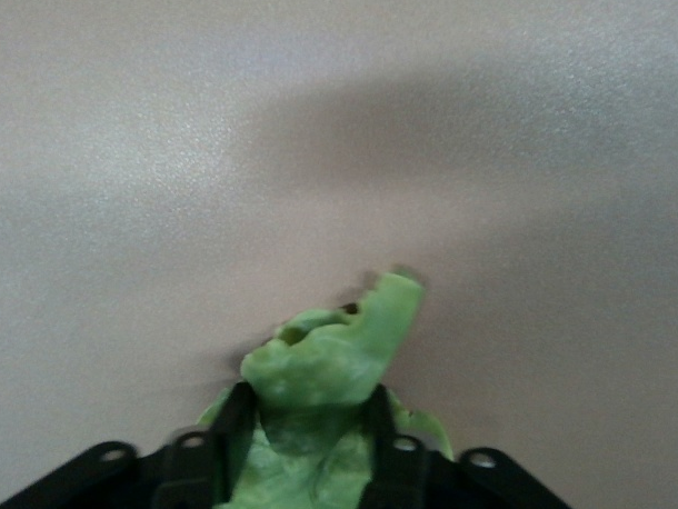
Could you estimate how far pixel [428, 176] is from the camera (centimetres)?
Estimated at 14.0 centimetres.
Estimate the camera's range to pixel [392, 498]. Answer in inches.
3.5 inches, roughly.
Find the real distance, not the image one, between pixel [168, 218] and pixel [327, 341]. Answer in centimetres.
About 6.7 centimetres apart.
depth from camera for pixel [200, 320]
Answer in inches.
Around 6.0 inches.
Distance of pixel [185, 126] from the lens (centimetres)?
Around 13.8 centimetres.
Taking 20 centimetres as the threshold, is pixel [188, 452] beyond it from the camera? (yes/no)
no
